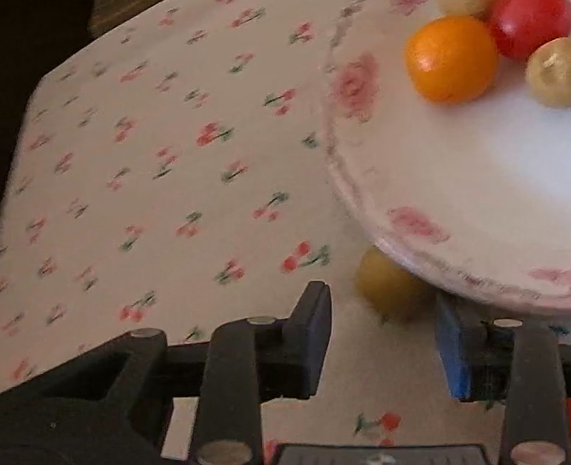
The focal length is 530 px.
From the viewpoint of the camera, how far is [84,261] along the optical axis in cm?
25.8

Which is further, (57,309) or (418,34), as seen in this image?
(57,309)

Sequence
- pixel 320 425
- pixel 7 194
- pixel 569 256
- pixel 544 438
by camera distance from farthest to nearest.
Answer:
pixel 7 194 > pixel 320 425 > pixel 569 256 > pixel 544 438

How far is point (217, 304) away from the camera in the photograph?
214 mm

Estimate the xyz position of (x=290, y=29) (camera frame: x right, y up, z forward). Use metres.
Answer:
(0.000, 0.106, 0.267)

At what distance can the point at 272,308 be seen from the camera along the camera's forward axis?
203 mm

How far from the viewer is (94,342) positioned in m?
0.233

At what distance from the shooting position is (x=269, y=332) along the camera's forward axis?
107 millimetres

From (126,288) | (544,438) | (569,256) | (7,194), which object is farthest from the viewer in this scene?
(7,194)

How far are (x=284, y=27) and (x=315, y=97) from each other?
5.8 centimetres

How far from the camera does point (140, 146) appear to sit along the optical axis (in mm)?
277

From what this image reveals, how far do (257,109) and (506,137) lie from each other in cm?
12.0

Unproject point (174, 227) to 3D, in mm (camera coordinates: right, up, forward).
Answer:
(-51, 2, 241)

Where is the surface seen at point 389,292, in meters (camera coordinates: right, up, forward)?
(0.032, -0.019, 0.166)

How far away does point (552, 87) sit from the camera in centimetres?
16.2

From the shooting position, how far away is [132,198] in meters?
0.262

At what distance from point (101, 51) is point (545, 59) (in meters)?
0.289

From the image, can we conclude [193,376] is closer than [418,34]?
Yes

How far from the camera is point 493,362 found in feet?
0.314

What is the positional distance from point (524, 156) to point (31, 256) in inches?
10.06

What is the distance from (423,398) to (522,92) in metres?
0.119

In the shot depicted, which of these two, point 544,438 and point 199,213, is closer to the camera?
point 544,438

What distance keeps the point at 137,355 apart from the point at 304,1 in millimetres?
238
